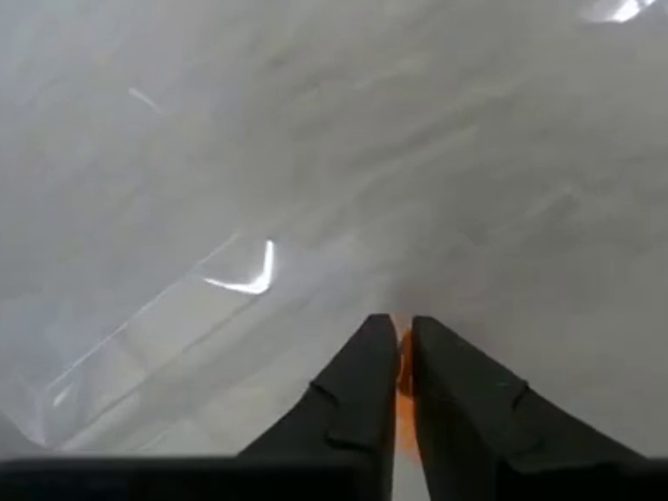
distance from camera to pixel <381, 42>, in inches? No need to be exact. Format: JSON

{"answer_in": 4}

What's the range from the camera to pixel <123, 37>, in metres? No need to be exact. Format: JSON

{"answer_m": 0.11}

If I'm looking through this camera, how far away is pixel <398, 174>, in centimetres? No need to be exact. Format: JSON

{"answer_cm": 10}

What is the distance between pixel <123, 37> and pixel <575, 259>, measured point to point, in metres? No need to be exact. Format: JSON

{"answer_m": 0.09}

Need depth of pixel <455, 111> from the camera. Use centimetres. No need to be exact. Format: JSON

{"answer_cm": 10}

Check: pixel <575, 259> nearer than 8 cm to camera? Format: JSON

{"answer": false}

